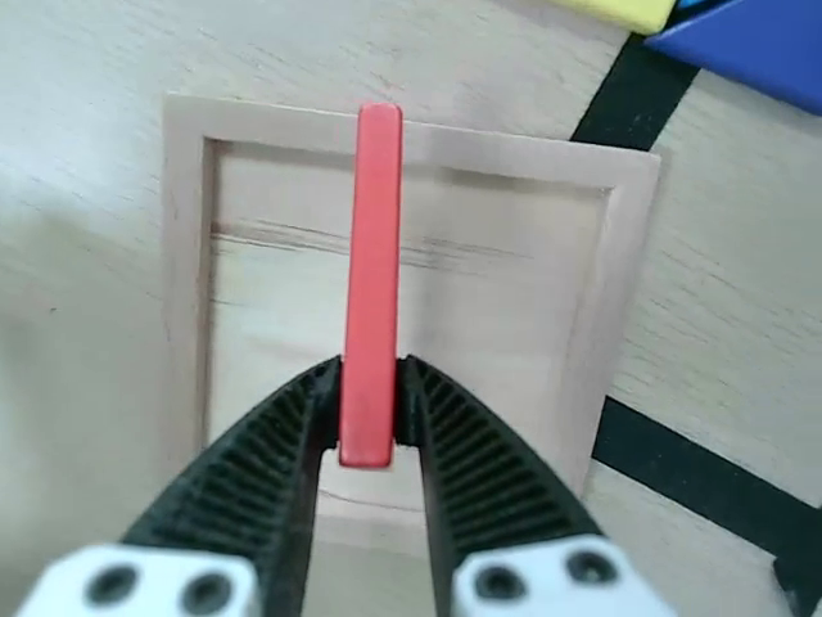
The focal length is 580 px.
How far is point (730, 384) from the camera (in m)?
0.16
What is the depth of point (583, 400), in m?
0.17
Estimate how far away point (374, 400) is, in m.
0.11
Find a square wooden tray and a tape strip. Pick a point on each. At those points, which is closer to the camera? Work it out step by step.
Square wooden tray: at (189, 271), depth ≈ 16.5 cm
Tape strip: at (644, 70), depth ≈ 14.2 cm
Depths: 14.2 < 16.5
Answer: tape strip
